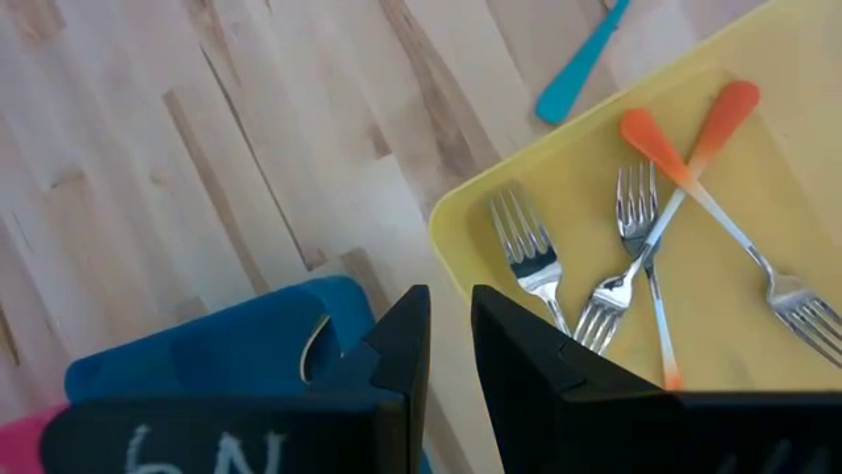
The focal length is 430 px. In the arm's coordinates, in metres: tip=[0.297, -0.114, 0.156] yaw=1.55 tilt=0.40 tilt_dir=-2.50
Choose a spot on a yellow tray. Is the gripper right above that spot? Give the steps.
Yellow tray: pixel (772, 179)
Where the gripper would land: (501, 256)
Offset right in the image ~ 0.141 m
Offset up in the image ~ 0.044 m
Image right, in the arm's axes = (cos(yaw), sin(yaw)) = (cos(1.55), sin(1.55)) = (0.021, 1.000)
Image up, in the arm's axes = (-sin(yaw), cos(yaw)) = (-1.000, 0.021)
Move = offset right * image right + offset up * image up = 0.141 * (0.021, 1.000) + 0.044 * (-1.000, 0.021) = (-0.041, 0.142) m
Goal = tip + move = (0.297, -0.114) + (-0.041, 0.142) = (0.256, 0.028) m
Length of the move = sqrt((-0.041)**2 + 0.142**2) = 0.148 m
Lined up (within 0.02 m)? 0.148 >= 0.02, so no
